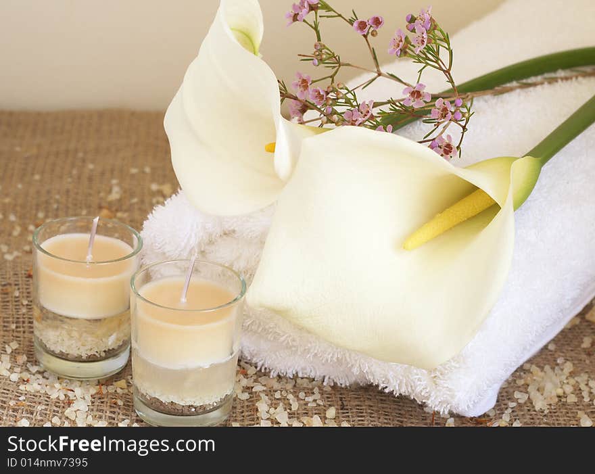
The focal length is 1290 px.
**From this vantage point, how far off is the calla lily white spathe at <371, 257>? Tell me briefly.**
The depth is 53.8 centimeters.

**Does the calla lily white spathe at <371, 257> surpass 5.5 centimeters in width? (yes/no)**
Yes

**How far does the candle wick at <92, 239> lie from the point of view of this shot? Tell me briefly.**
That's 62.1 centimeters.

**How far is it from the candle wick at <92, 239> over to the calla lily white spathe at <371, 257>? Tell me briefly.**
Just about 15.4 centimeters.

